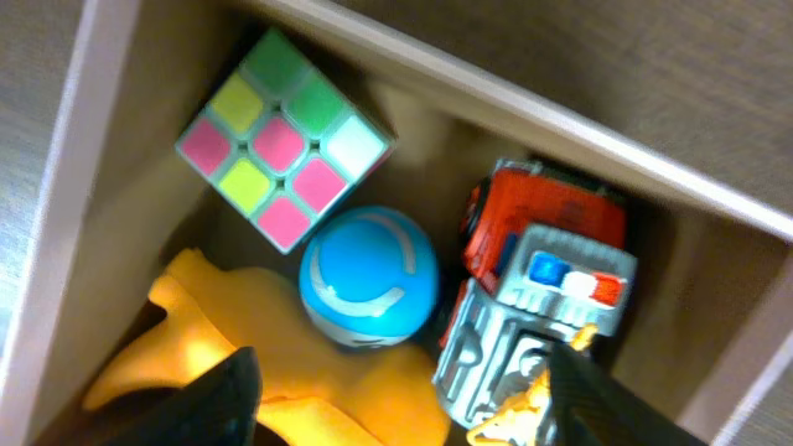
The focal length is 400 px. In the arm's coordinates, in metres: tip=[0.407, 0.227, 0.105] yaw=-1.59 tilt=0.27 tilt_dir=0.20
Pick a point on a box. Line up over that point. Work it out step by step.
Box: pixel (700, 358)
Spot straight below the gripper: (402, 290)
Error right in the picture ≈ 0.086 m
Error up in the picture ≈ -0.007 m
Picture right, in the arm's axes = (cos(yaw), sin(yaw)) = (cos(-1.59), sin(-1.59)) = (-0.019, -1.000)
Picture up, in the arm's axes = (-sin(yaw), cos(yaw)) = (1.000, -0.019)
Move = error right × picture right + error up × picture up = 0.086 × (-0.019, -1.000) + (-0.007) × (1.000, -0.019) = (-0.009, -0.086) m
New position = tip + move = (0.407, 0.227) + (-0.009, -0.086) = (0.398, 0.141) m
Distance to move = √((-0.009)² + (-0.086)²) = 0.086 m
Lined up before the move (within 0.02 m)? 0.086 ≥ 0.02, so no
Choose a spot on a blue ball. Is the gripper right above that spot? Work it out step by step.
Blue ball: pixel (369, 264)
Spot straight below the gripper: (402, 290)
Error right in the picture ≈ -0.012 m
Error up in the picture ≈ 0.010 m
Picture right, in the arm's axes = (cos(yaw), sin(yaw)) = (cos(-1.59), sin(-1.59)) = (-0.019, -1.000)
Picture up, in the arm's axes = (-sin(yaw), cos(yaw)) = (1.000, -0.019)
Move = error right × picture right + error up × picture up = -0.012 × (-0.019, -1.000) + 0.010 × (1.000, -0.019) = (0.010, 0.012) m
New position = tip + move = (0.407, 0.227) + (0.010, 0.012) = (0.417, 0.239) m
Distance to move = √(0.010² + 0.012²) = 0.016 m
Lined up (within 0.02 m)? 0.016 < 0.02, so yes
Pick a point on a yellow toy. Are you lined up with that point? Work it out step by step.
Yellow toy: pixel (342, 398)
Spot straight below the gripper: (402, 290)
Error right in the picture ≈ -0.023 m
Error up in the picture ≈ -0.044 m
Picture right, in the arm's axes = (cos(yaw), sin(yaw)) = (cos(-1.59), sin(-1.59)) = (-0.019, -1.000)
Picture up, in the arm's axes = (-sin(yaw), cos(yaw)) = (1.000, -0.019)
Move = error right × picture right + error up × picture up = -0.023 × (-0.019, -1.000) + (-0.044) × (1.000, -0.019) = (-0.044, 0.024) m
New position = tip + move = (0.407, 0.227) + (-0.044, 0.024) = (0.363, 0.251) m
Distance to move = √((-0.044)² + 0.024²) = 0.050 m
Lined up (within 0.02 m)? 0.050 ≥ 0.02, so no
